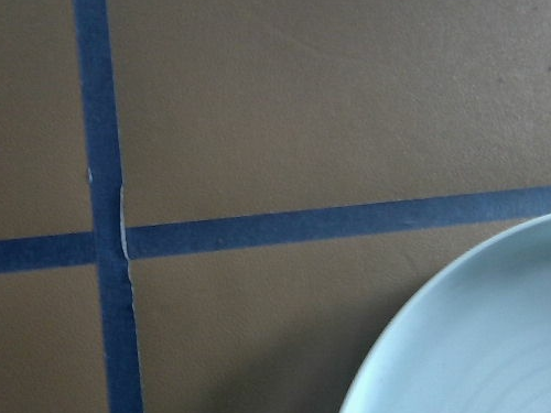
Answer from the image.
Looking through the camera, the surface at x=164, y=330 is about 160 millimetres away.
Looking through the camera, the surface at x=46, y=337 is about 156 millimetres away.
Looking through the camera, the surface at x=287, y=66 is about 171 millimetres away.
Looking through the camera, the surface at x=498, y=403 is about 160 millimetres away.
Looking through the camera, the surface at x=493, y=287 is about 161 millimetres away.
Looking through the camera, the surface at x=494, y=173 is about 173 millimetres away.
